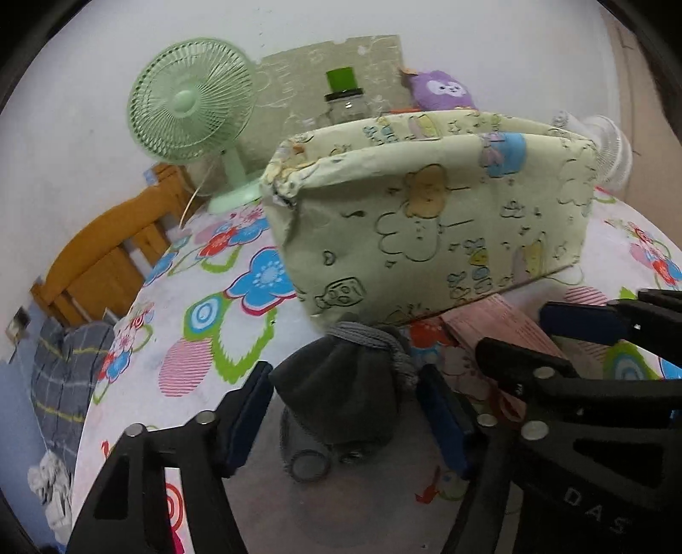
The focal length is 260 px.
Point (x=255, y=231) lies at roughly 30.2 centimeters from the camera.
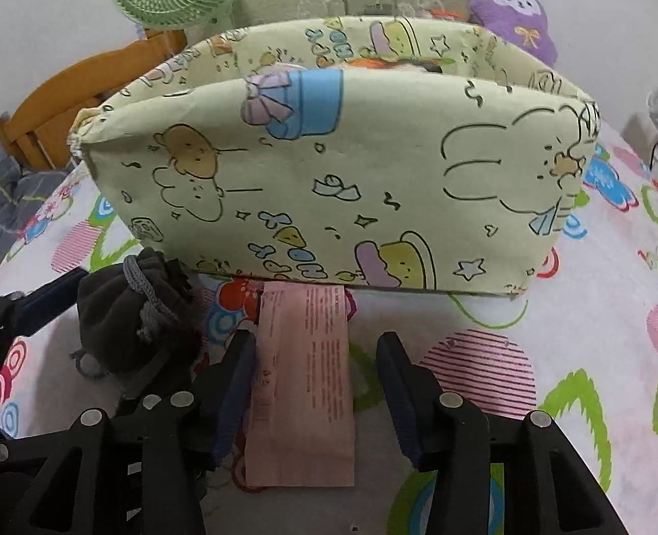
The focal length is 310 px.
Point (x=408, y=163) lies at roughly 8.0 centimeters from the camera.
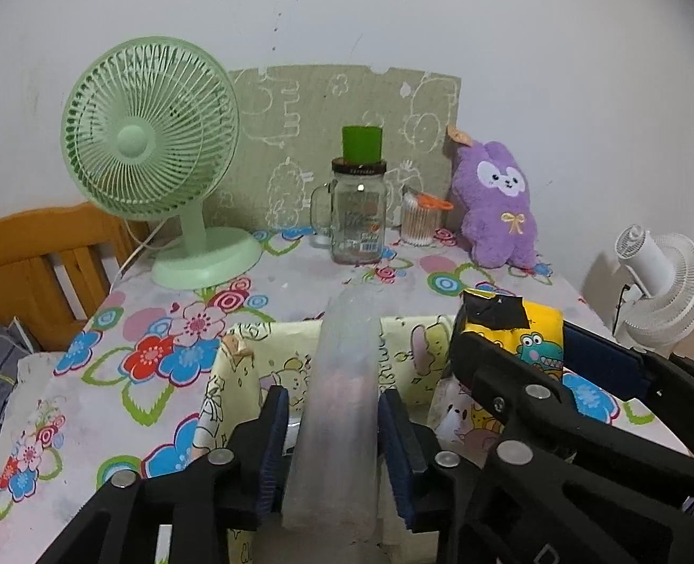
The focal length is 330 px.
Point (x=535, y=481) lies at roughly 3.9 centimeters from the camera.
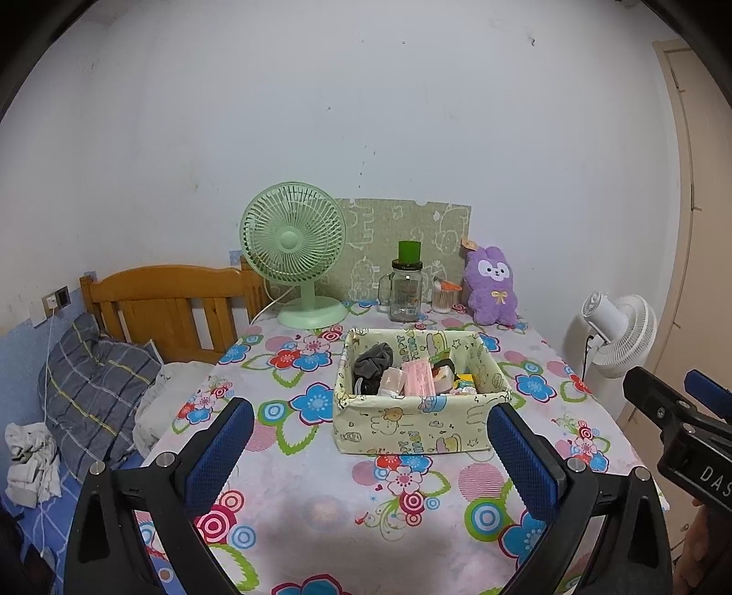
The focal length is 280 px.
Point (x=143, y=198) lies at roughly 64.8 centimeters from the camera.
